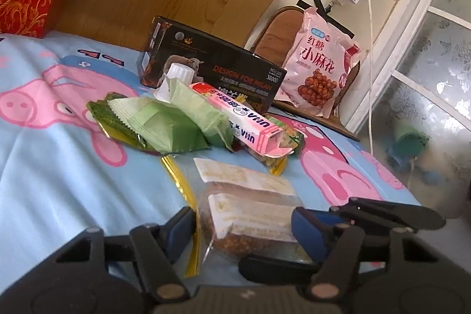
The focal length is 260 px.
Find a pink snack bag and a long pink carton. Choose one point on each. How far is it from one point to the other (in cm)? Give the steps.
Pink snack bag: at (321, 58), depth ≈ 53.6 cm
Long pink carton: at (253, 129), depth ≈ 22.7 cm
Offset across the image ≈ 24.7 cm
Depth offset = 53.6 - 22.7 = 30.9 cm
Straight-line distance = √(offset across the image² + depth offset²) = √(24.7² + 30.9²) = 39.6 cm
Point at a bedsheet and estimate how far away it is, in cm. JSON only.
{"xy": [43, 175], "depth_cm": 11.6}
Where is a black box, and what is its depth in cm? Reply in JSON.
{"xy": [228, 67], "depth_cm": 33.2}
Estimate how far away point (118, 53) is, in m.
0.359
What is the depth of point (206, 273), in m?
0.128
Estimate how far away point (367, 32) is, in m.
0.668
